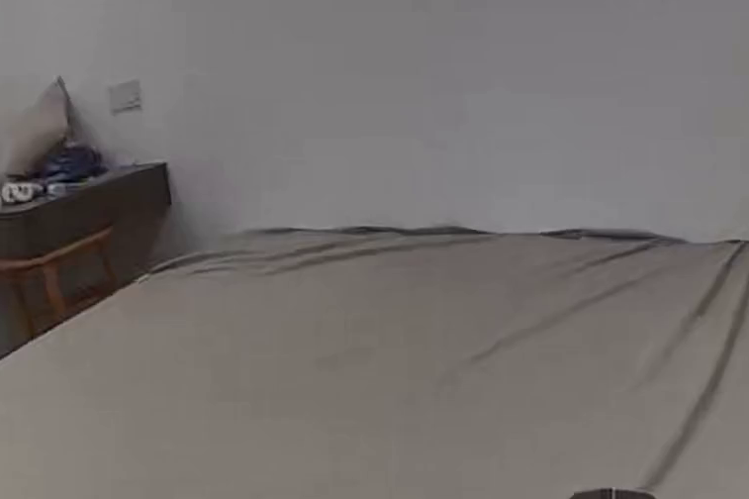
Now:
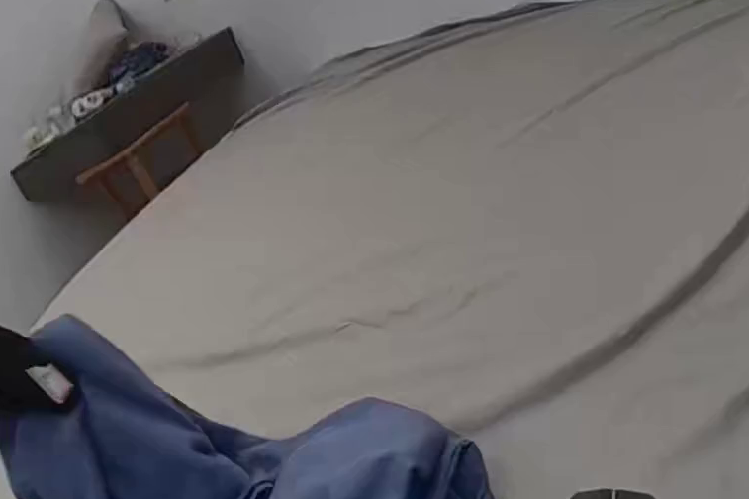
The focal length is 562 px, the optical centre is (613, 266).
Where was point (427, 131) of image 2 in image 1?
[343, 353]
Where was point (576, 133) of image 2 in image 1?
[482, 393]
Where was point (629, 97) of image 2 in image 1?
[533, 362]
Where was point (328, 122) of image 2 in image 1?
[246, 307]
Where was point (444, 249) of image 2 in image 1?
[356, 493]
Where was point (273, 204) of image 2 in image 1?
[186, 387]
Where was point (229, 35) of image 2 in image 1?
[163, 171]
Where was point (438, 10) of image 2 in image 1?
[364, 211]
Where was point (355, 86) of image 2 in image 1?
[275, 272]
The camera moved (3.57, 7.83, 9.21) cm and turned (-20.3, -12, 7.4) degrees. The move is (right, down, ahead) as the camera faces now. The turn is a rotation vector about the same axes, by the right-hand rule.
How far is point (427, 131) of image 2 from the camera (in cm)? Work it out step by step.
In image 1: (343, 353)
Lens distortion: too large to triangulate
Depth by eye ≈ 82.1 cm
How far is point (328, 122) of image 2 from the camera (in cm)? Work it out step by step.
In image 1: (246, 307)
Lens distortion: too large to triangulate
Depth by eye ≈ 102.0 cm
